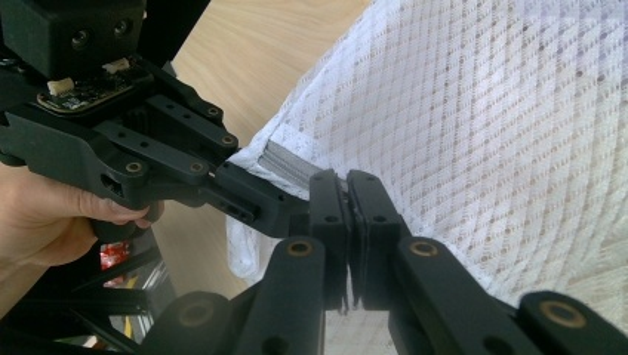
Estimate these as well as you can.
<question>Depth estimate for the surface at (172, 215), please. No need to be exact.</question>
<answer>29 cm</answer>
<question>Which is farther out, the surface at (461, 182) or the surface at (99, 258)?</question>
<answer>the surface at (99, 258)</answer>
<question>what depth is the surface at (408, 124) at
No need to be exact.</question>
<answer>16 cm</answer>
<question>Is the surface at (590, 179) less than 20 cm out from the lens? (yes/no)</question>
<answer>yes</answer>
